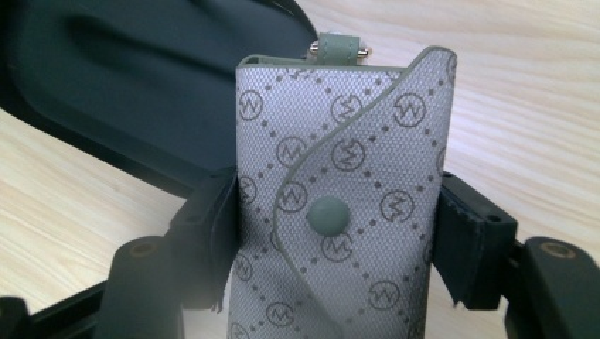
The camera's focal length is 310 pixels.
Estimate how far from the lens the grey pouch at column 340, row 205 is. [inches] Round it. about 3 inches
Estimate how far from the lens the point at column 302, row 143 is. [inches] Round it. about 3 inches
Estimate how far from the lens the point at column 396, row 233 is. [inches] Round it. about 3 inches
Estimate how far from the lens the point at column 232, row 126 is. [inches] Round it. about 9 inches
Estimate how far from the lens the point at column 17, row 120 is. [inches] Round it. about 10 inches
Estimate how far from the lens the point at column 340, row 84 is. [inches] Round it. about 3 inches
